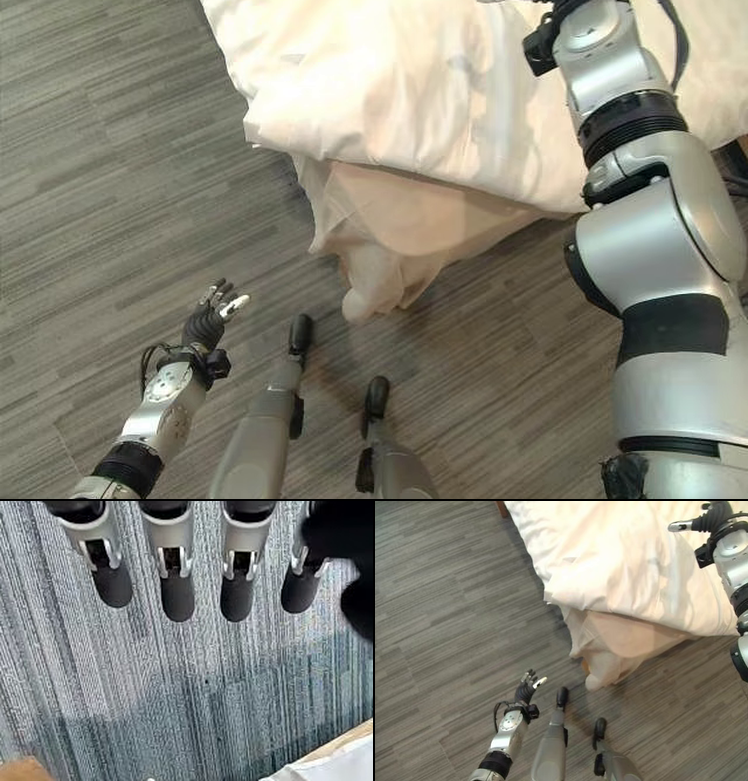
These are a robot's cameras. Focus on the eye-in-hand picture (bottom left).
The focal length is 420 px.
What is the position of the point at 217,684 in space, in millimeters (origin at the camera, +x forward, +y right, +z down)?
(734, 56, 78)

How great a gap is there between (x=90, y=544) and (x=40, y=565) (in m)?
0.432

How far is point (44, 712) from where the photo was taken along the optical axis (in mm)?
570

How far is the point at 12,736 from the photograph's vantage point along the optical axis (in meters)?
0.551

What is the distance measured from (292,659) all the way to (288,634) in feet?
0.174

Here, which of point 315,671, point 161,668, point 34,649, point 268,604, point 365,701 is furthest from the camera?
point 365,701

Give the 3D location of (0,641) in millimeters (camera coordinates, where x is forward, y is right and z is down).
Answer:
(529, -229, 2)

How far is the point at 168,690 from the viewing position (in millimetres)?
677

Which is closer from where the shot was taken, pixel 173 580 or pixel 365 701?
pixel 173 580

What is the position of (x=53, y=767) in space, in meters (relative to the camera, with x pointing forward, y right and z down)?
(0.587, -0.189, 0.180)

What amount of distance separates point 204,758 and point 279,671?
0.749 ft

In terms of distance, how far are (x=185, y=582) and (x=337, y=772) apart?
0.347 metres

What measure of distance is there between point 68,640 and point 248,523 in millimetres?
467

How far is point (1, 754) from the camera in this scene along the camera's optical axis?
1.792 feet

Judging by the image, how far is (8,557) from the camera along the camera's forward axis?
1.709ft

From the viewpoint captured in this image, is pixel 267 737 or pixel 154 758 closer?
pixel 154 758

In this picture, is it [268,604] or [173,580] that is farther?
[268,604]

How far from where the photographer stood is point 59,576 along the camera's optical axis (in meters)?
0.555

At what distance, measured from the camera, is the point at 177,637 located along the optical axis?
0.670 meters

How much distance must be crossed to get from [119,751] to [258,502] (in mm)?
571

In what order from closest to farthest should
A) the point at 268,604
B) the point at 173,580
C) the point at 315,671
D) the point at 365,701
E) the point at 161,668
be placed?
the point at 173,580 → the point at 161,668 → the point at 268,604 → the point at 315,671 → the point at 365,701

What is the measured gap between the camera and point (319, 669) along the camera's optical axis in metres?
0.879

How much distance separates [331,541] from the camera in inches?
2.50
